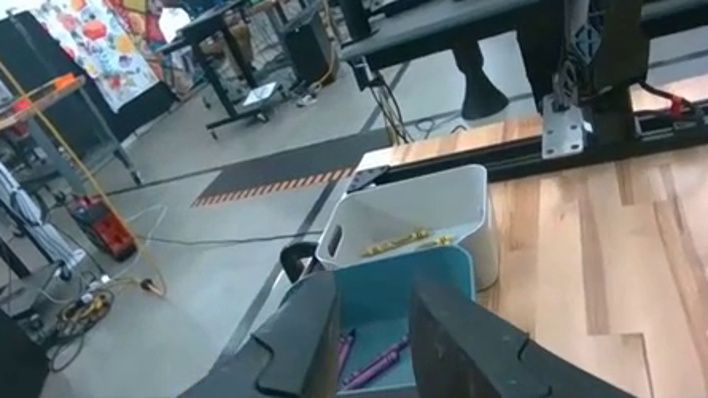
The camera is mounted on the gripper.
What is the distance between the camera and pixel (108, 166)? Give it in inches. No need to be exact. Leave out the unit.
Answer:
197
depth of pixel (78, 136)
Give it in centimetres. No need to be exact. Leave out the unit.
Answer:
426
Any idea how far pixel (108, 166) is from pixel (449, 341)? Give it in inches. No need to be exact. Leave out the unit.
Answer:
217
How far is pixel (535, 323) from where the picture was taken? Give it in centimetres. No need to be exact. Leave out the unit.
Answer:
49
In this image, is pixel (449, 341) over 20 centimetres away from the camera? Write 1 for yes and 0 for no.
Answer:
0
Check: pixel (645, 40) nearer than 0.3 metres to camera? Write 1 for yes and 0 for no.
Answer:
0
